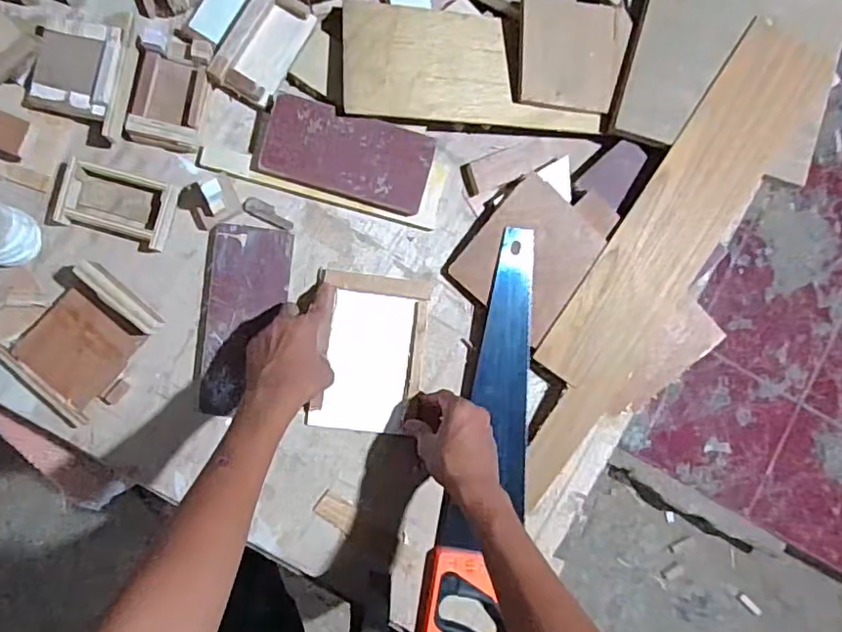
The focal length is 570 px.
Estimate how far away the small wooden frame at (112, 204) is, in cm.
65.0
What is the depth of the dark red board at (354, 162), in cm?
66.1
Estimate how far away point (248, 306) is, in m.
0.66
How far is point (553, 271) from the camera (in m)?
0.68
